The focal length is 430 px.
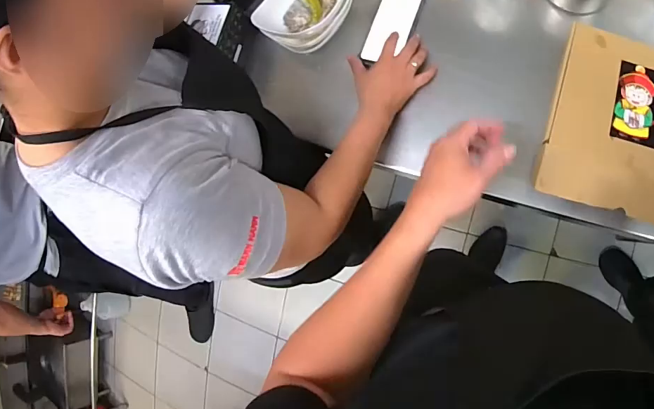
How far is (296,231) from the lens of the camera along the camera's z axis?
51.5 cm

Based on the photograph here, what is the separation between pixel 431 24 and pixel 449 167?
1.316ft

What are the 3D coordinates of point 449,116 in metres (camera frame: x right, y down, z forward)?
(0.198, -0.144, 0.677)

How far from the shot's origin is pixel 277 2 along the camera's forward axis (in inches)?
27.84

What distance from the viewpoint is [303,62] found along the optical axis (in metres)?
0.78

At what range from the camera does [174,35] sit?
49.4cm

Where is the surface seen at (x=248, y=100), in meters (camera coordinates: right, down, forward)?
(-0.110, -0.133, 0.562)

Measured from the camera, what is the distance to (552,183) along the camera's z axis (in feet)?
1.76

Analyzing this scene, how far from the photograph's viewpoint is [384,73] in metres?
0.64

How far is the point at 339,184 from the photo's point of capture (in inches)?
22.38

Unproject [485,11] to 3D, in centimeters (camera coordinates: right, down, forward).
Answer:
(28.6, -37.2, 73.0)

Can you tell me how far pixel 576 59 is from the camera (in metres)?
0.52

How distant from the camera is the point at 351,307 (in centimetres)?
43.1
